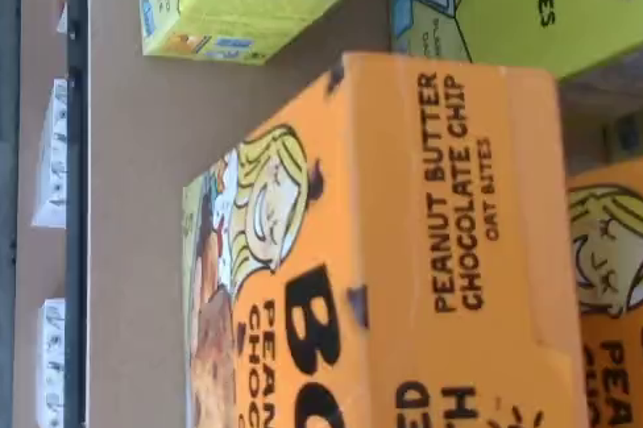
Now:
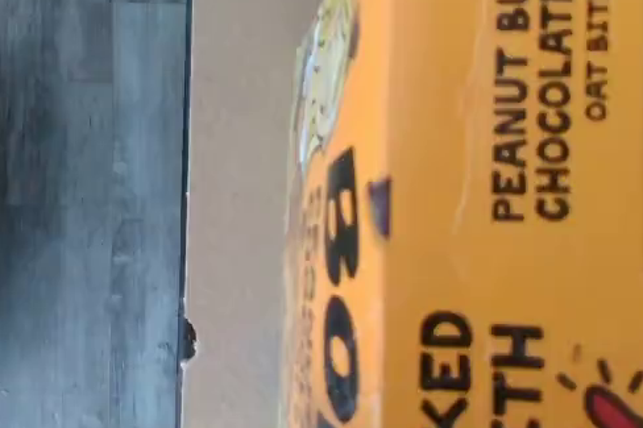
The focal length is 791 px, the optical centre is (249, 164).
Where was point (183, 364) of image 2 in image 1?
out of view
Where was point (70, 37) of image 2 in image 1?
out of view
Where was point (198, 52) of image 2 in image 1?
[97, 191]
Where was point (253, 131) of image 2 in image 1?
[148, 259]
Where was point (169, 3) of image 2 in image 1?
out of view
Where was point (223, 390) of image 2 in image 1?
out of view
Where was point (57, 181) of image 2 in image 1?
out of view
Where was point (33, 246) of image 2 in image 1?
out of view
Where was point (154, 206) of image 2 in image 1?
out of view
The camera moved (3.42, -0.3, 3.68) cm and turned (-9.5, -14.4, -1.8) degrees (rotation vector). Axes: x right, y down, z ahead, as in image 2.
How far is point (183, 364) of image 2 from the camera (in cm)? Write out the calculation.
Match in image 1: out of view, so can't triangulate
Estimated depth ≈ 24.9 cm
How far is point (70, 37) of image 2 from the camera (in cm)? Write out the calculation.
Match in image 1: out of view, so can't triangulate
Estimated depth ≈ 96.3 cm
